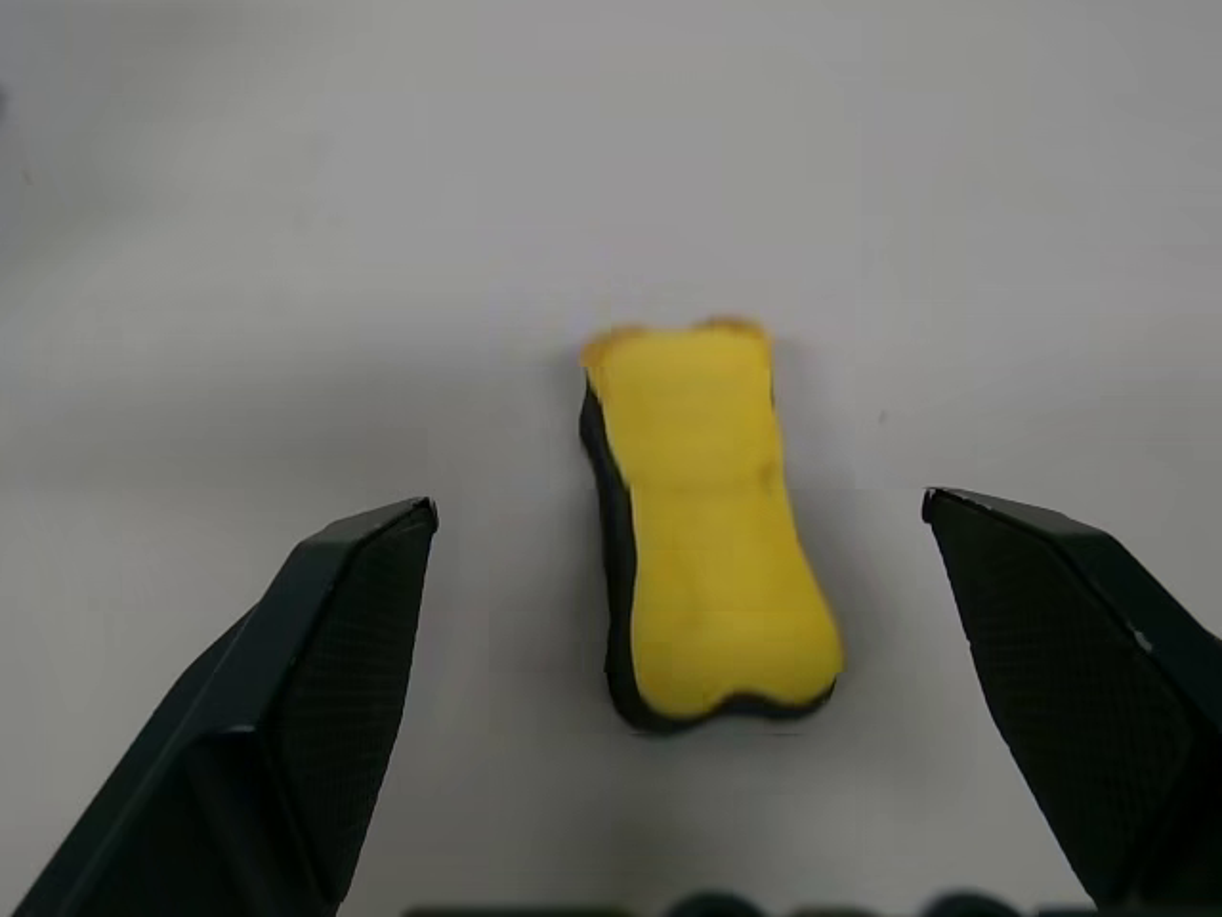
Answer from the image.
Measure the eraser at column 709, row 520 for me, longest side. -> around 7.5 cm
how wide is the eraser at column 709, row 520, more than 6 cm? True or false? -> false
